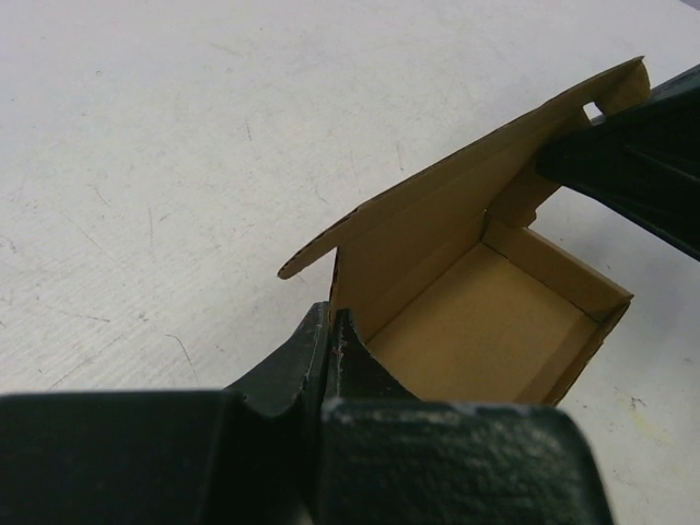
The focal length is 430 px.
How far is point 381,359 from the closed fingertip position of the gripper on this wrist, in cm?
6.9

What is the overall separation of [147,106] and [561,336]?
284 millimetres

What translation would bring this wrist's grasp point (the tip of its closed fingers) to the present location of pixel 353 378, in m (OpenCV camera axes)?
(0.006, 0.005, -0.065)

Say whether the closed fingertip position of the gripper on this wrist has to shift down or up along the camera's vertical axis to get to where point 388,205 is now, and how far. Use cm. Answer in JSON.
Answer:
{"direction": "up", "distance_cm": 3.4}

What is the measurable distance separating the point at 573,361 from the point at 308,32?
0.972 ft

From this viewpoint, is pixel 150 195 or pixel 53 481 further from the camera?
pixel 150 195

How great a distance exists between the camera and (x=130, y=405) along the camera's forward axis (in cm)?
3.3

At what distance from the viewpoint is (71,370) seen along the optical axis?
0.640 ft

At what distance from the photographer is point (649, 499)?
0.650ft

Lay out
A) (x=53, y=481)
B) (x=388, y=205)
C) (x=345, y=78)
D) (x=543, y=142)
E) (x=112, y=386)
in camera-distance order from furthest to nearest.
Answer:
(x=345, y=78) → (x=112, y=386) → (x=543, y=142) → (x=388, y=205) → (x=53, y=481)

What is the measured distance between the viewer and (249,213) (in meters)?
0.247

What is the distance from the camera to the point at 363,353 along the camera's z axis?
10.0 centimetres

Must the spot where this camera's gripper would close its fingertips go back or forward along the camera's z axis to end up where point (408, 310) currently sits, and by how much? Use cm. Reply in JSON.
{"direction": "forward", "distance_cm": 7.2}

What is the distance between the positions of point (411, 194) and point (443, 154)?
183 mm

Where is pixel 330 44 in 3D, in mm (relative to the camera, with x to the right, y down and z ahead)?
(-13, -171, 328)

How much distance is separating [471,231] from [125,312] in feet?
0.585

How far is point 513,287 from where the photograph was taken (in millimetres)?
234

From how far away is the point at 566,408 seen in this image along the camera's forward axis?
214mm

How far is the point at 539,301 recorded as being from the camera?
0.762 ft

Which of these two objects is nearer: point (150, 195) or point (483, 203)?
point (483, 203)

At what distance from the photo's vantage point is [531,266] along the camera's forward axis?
23.4cm

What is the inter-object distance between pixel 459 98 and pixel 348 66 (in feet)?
0.283

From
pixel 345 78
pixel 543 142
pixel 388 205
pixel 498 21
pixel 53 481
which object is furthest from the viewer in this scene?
pixel 498 21

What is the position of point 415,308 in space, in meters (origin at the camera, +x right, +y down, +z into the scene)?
(0.035, 0.021, 0.222)

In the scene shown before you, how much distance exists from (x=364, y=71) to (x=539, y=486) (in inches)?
12.99

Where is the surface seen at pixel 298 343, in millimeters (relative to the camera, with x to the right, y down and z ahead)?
(-12, 19, 104)

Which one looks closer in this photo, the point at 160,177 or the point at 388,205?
the point at 388,205
